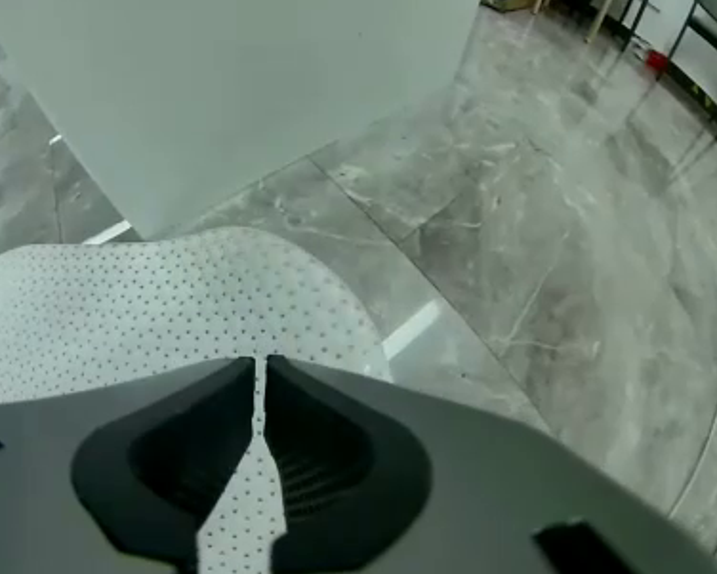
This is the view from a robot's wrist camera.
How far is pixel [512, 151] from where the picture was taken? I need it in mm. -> 521 mm.
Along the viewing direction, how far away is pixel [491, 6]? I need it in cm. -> Roughly 95.7 cm.
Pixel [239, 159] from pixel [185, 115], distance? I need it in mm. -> That's roughly 107 mm.
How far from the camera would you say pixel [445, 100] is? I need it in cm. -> Around 54.3 cm.
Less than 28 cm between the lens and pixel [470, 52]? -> Nope
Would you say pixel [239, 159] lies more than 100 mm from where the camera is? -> Yep
